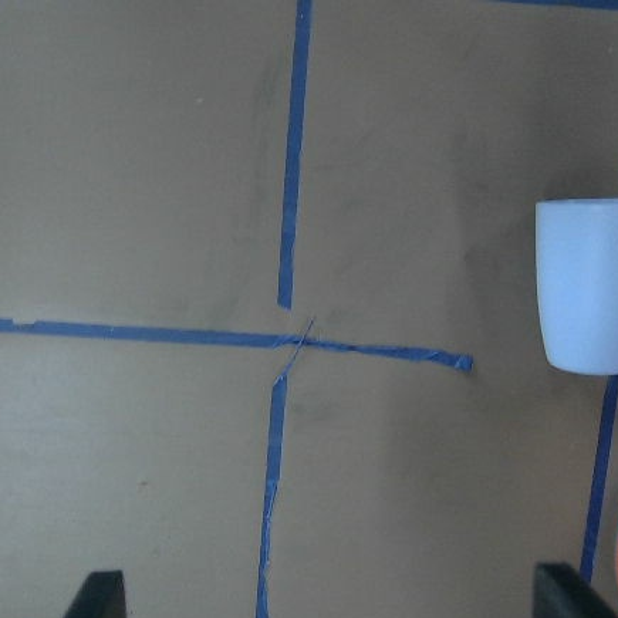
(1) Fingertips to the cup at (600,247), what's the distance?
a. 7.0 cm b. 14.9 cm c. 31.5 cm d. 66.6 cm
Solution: c. 31.5 cm
